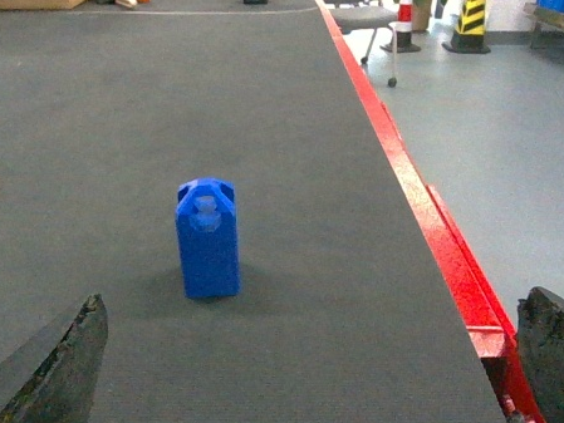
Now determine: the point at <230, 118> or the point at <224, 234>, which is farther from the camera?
point at <230, 118>
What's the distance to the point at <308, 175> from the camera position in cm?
60.9
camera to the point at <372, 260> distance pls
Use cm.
46.4
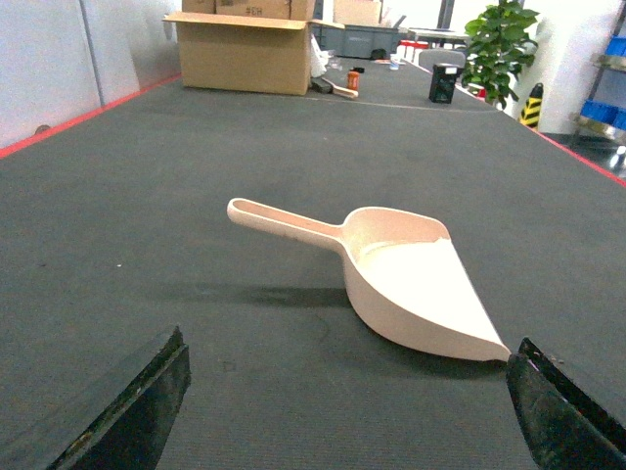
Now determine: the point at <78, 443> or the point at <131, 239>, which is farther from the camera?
point at <131, 239>
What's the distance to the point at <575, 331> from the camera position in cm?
40.8
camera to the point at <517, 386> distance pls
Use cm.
9.8
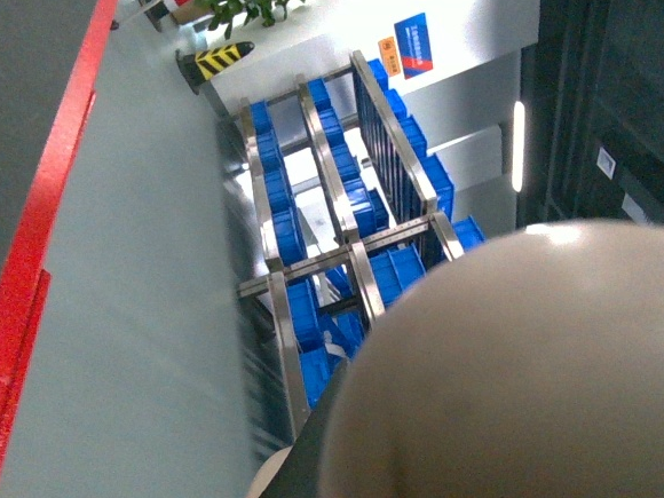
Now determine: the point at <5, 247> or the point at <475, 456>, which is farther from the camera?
point at <5, 247>
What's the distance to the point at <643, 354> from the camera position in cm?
6.4
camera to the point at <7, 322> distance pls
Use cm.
29.6
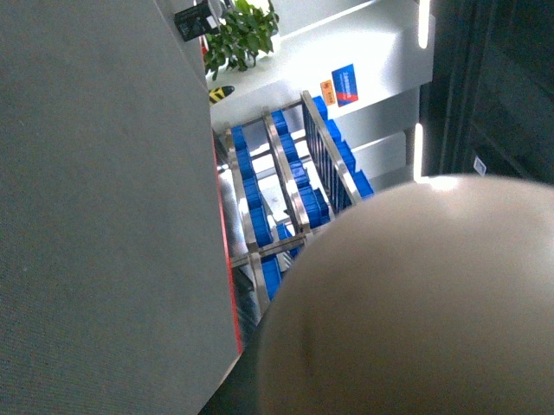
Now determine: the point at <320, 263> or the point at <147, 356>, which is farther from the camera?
point at <147, 356>
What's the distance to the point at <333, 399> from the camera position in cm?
7.5
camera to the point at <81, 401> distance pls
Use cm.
28.6
